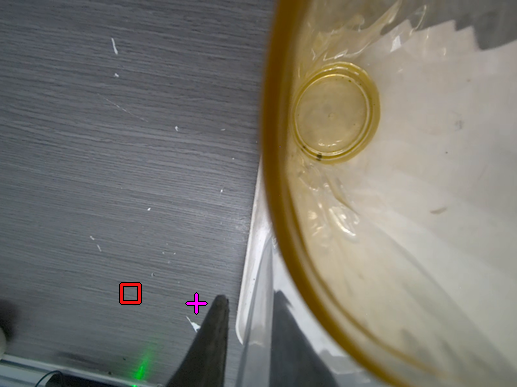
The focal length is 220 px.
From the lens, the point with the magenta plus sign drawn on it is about 21.5 cm away.
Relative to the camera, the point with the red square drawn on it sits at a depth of 21.5 cm.
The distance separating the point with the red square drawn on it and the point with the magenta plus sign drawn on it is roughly 6.8 cm.
